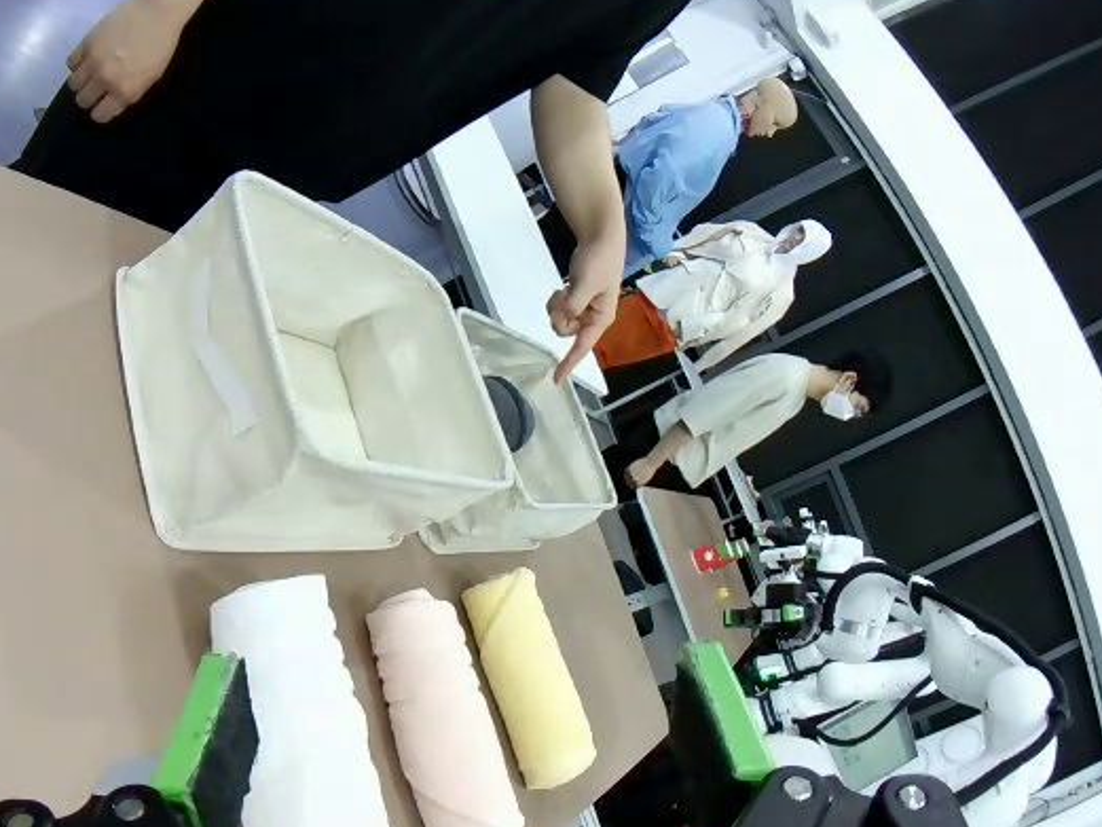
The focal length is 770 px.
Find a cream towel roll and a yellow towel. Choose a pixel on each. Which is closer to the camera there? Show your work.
Cream towel roll: pixel (443, 724), depth ≈ 54.7 cm
Yellow towel: pixel (542, 709), depth ≈ 68.8 cm
Depths: 54.7 < 68.8
Answer: cream towel roll
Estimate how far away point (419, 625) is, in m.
0.574
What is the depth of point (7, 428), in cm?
39.2
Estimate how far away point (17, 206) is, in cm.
45.7
